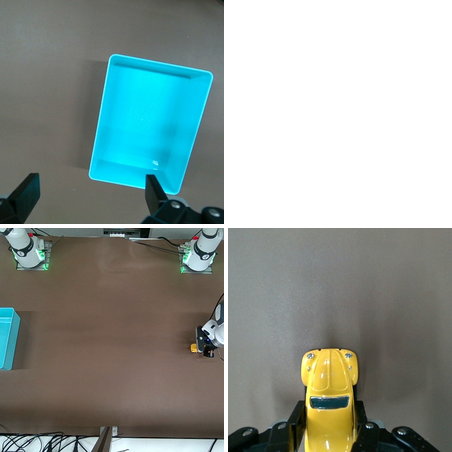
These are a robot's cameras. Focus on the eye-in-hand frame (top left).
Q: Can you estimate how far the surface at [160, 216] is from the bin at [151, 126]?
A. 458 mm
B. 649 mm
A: A
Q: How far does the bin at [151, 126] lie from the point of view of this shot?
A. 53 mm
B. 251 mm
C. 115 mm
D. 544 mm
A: D
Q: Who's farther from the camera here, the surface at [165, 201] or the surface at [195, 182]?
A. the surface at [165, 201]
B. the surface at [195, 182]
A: B
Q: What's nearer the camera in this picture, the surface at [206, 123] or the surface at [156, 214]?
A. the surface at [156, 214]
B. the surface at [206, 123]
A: A
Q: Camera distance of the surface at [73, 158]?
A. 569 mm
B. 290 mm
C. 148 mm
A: A
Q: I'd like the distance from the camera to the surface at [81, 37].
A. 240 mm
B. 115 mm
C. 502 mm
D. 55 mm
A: C
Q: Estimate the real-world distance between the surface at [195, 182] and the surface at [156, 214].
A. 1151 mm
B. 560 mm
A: B
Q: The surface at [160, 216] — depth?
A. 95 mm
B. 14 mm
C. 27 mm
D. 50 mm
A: A
